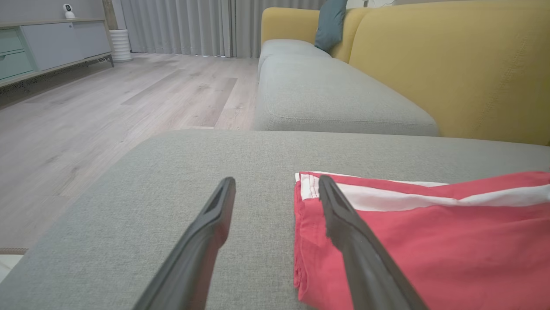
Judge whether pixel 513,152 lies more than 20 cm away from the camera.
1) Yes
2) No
1
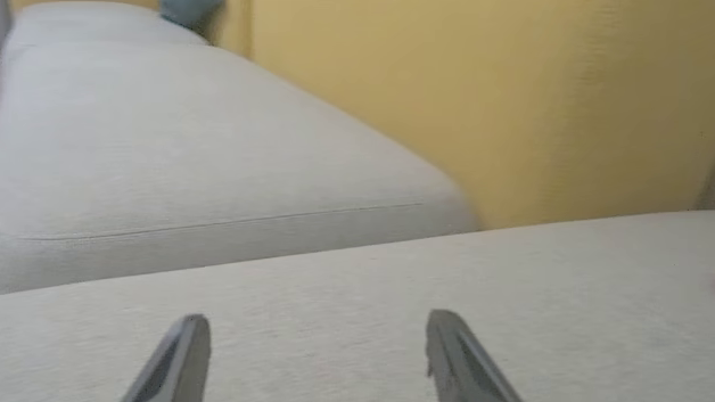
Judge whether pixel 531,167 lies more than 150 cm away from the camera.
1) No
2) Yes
1
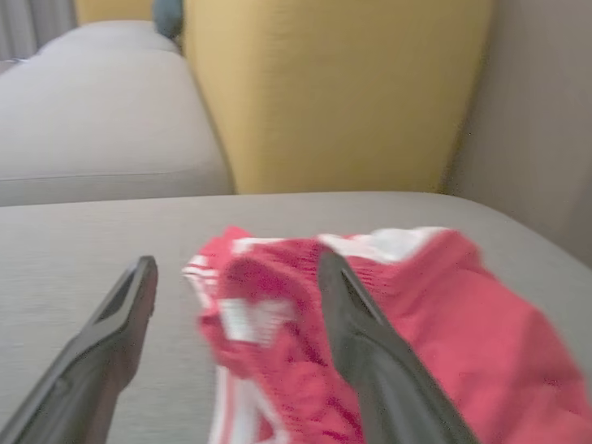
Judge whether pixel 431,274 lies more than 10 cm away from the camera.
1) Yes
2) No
1
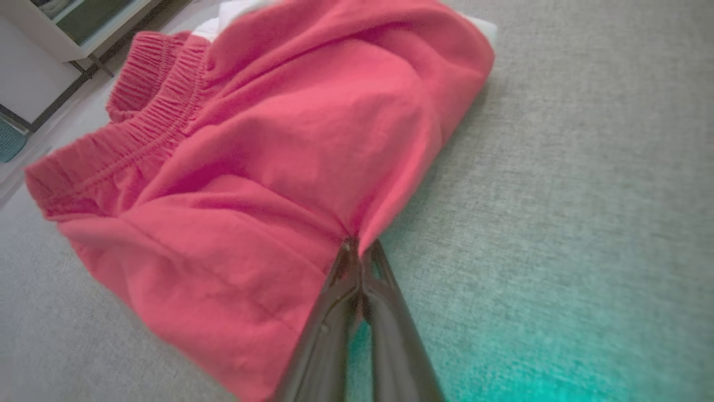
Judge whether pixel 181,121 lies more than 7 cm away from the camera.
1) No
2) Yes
2
